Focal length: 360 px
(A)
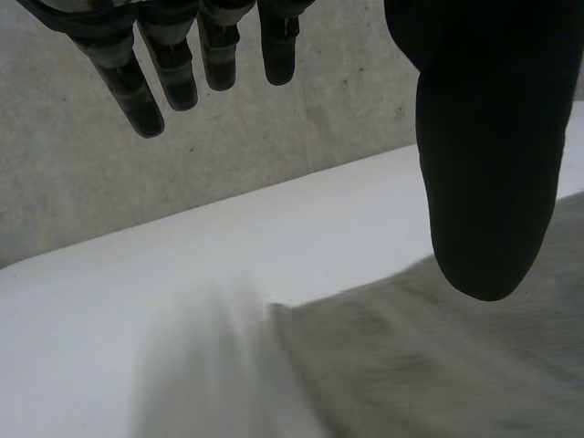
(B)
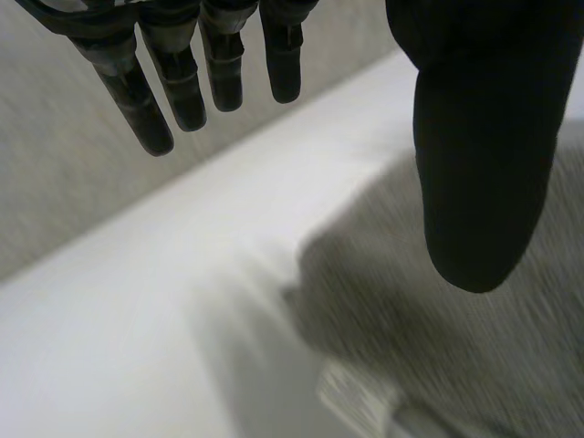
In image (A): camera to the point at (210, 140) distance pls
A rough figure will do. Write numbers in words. Sixty-two centimetres.
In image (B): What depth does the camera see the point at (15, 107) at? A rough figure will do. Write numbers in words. Fifty-one centimetres.
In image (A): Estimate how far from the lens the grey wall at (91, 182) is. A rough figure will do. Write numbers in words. Fifty-eight centimetres.
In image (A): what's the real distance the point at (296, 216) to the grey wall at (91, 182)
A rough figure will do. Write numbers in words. Thirty-four centimetres.
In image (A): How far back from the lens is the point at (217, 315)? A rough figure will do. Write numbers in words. Thirty-five centimetres.
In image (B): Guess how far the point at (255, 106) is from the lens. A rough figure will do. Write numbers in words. Sixty-nine centimetres.
